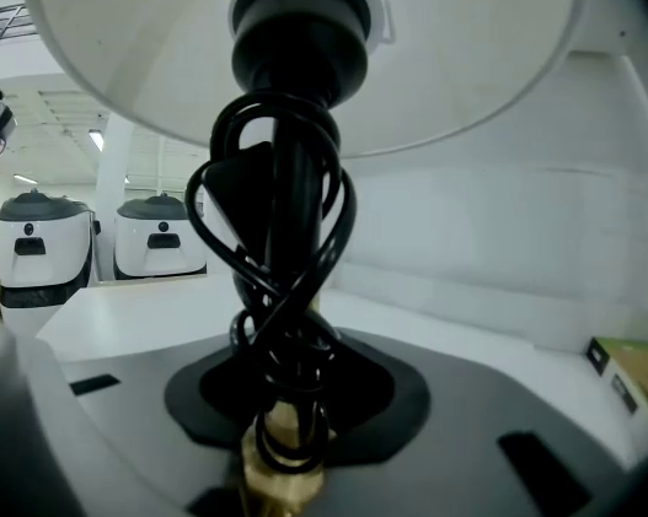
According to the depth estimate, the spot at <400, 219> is 35.9 centimeters from the camera.
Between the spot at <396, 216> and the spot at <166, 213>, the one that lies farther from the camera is the spot at <166, 213>.
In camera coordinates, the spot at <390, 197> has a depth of 36.7 centimeters.
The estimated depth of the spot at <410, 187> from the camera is 33.7 centimeters.
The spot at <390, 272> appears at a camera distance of 37.3 centimeters.
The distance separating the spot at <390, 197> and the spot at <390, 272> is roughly 15.6 centimeters.
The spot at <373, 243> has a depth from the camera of 40.6 centimeters.
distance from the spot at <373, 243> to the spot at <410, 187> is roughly 14.2 centimeters
